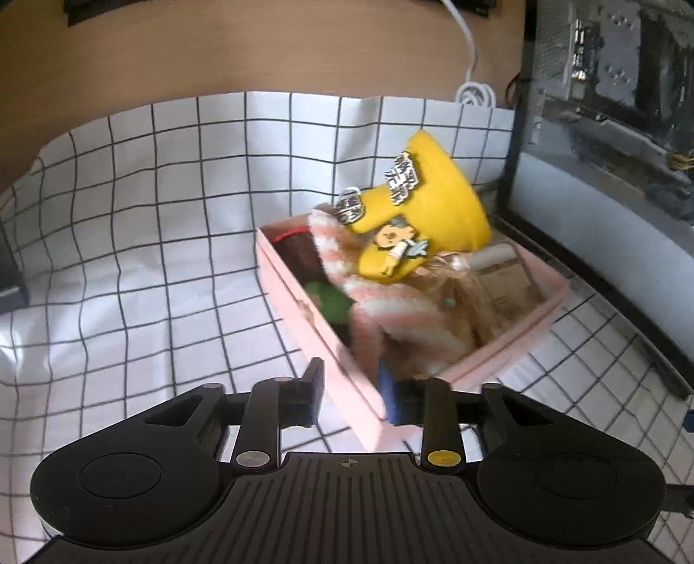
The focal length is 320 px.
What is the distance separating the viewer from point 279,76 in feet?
0.932

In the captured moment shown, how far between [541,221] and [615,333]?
0.555 ft

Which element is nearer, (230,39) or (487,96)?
(230,39)

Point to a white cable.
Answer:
(473, 87)

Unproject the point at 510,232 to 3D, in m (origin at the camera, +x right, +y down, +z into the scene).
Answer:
(0.208, -0.066, 0.380)

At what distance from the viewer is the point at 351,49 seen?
292 millimetres

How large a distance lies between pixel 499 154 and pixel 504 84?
11.3cm

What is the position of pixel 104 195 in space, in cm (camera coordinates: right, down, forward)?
(-23.6, -8.4, 23.6)

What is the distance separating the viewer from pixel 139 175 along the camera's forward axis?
25.1 cm

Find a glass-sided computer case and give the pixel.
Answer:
(607, 130)

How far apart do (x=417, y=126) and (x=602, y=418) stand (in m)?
0.333

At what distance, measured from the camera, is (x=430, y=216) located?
19.7 cm

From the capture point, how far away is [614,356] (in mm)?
216

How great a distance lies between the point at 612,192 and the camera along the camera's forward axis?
24.8 centimetres

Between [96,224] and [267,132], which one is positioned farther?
[267,132]

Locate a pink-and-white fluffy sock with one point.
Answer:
(391,304)

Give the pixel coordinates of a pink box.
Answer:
[299, 313]

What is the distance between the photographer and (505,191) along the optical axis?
0.388 m

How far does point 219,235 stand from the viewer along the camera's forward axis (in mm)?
293

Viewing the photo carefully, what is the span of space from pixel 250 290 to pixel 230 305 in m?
0.024

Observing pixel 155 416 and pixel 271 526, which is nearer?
pixel 271 526
